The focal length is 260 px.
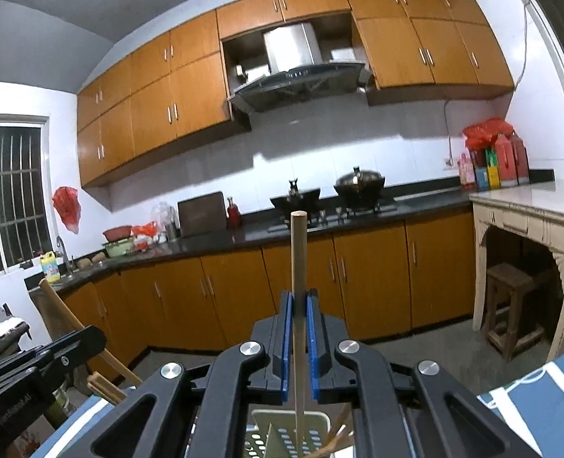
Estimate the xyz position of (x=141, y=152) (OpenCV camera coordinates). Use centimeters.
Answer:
(-104.9, -56.6, 163.9)

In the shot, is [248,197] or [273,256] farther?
[248,197]

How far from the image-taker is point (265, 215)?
189.7cm

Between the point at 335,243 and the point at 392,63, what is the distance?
3.775 feet

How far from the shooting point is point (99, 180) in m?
1.869

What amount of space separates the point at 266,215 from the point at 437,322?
4.562ft

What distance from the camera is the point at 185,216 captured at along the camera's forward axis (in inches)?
78.36

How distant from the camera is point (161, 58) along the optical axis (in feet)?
4.861

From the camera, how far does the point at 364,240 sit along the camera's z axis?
49.18 inches

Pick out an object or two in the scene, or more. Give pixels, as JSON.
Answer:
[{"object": "beige side table", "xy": [550, 212]}, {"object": "stool", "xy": [508, 296]}]

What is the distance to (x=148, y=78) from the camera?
152.9cm

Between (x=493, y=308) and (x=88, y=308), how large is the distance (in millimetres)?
2349

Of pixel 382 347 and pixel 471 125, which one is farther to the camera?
pixel 471 125

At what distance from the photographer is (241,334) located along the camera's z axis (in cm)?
149.5

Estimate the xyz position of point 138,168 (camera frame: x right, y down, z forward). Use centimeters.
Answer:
(-125.8, -53.1, 195.1)

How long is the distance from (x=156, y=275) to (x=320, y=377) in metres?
1.711

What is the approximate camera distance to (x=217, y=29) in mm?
1372
